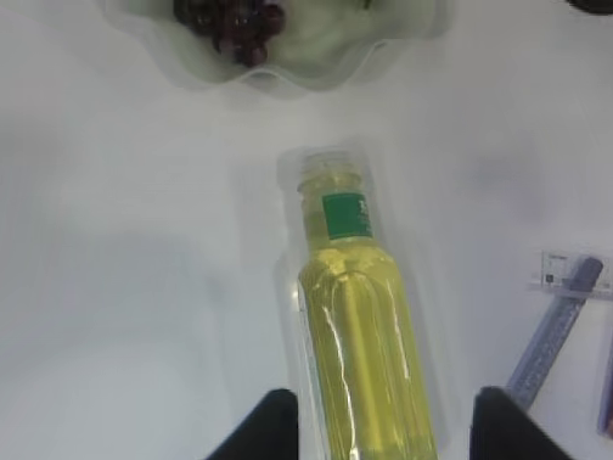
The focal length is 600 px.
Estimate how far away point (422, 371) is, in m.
0.39
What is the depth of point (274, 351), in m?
0.38
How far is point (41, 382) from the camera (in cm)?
36.1
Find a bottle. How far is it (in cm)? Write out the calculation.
Location: (367, 376)
Edges: (309, 335), (408, 316)
Size in pixels = sqrt((408 - 309)^2 + (335 - 316)^2) = 101 px
Actual size: about 5.8 cm
Distance from the camera = focal length * actual size / size in pixels = 600 * 5.8 / 101 = 34.5 cm
